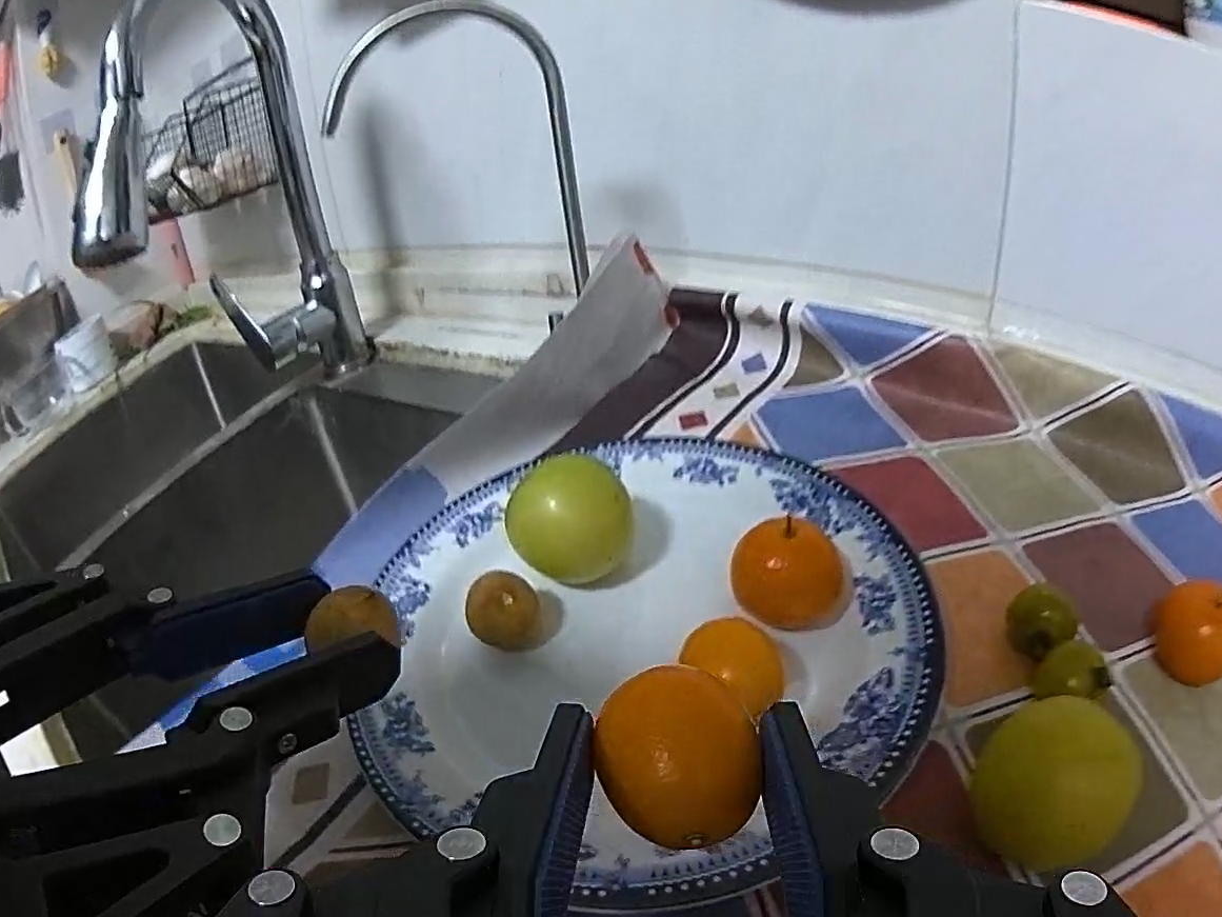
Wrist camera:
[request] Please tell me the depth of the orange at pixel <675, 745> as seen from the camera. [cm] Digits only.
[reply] 10.5
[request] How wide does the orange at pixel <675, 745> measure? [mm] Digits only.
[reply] 29
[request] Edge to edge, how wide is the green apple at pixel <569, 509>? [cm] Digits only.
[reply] 4.8
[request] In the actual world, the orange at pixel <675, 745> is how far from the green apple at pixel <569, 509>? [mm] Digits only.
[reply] 142
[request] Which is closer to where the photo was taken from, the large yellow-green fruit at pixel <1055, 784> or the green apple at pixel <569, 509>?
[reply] large yellow-green fruit
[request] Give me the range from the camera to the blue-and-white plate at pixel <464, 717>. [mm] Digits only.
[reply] 211
